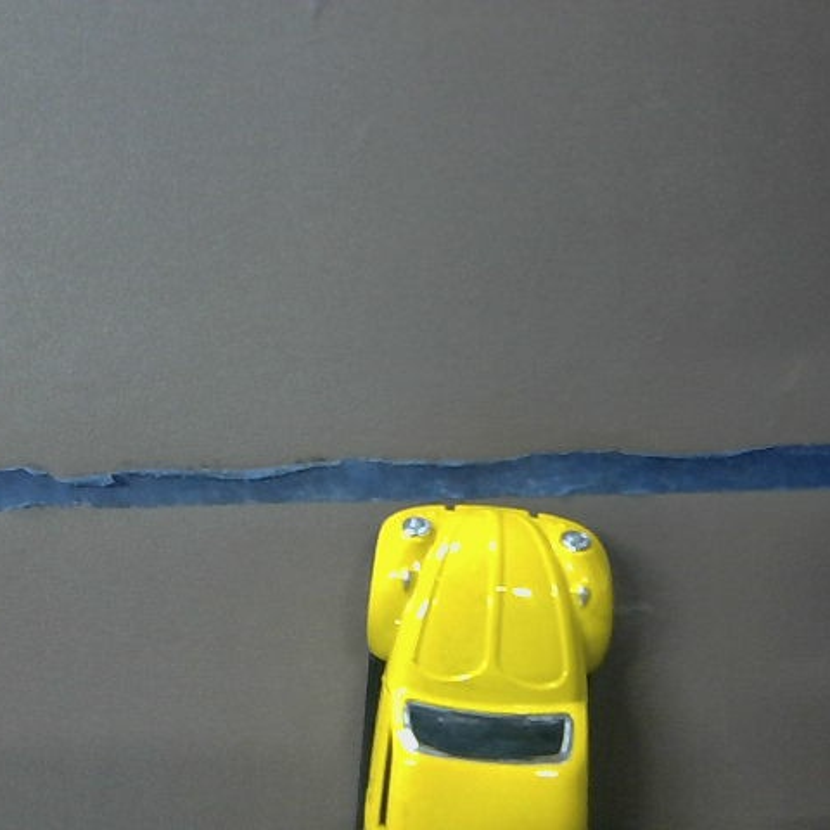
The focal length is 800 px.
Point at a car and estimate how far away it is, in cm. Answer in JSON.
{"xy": [491, 597], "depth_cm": 14.2}
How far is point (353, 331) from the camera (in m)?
0.175
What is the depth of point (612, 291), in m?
0.175
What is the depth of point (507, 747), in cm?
13.0
